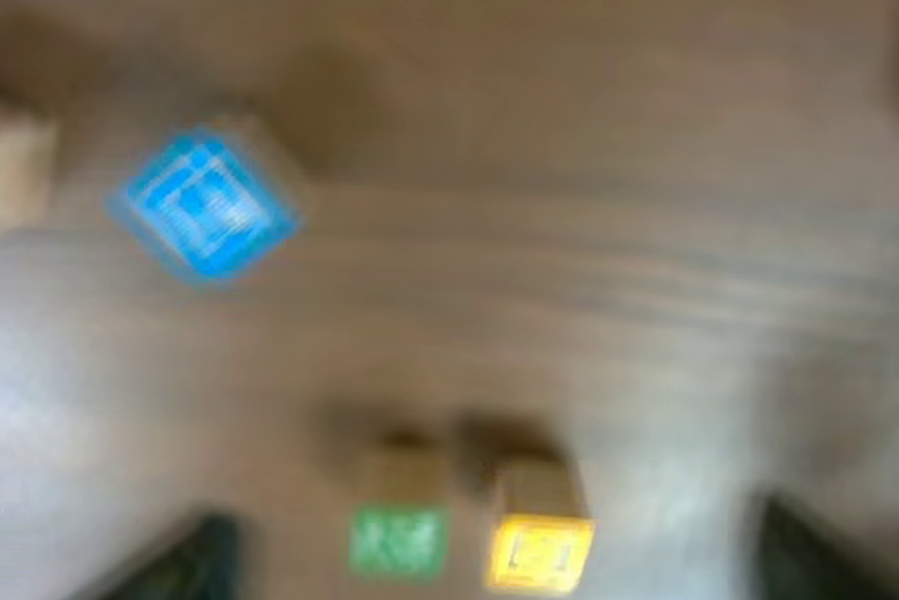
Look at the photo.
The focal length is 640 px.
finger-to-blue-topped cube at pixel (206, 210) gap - 10.8 cm.
